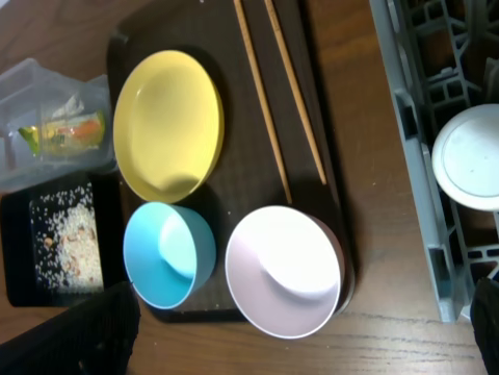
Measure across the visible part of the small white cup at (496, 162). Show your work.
Actual span ≈ 6.0 cm
Endpoints: (496, 104), (496, 211)
Apparent span = 211 − 104 = 107 px
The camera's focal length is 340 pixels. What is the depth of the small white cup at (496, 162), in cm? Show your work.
Distance = focal length × actual span ÷ apparent span = 340 × 6.0 ÷ 107 = 19.1 cm
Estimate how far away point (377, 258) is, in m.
0.308
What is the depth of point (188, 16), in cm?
40.8
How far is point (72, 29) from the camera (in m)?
0.528
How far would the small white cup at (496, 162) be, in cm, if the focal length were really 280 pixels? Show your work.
Distance = focal length × actual span ÷ apparent span = 280 × 6.0 ÷ 107 = 15.7 cm
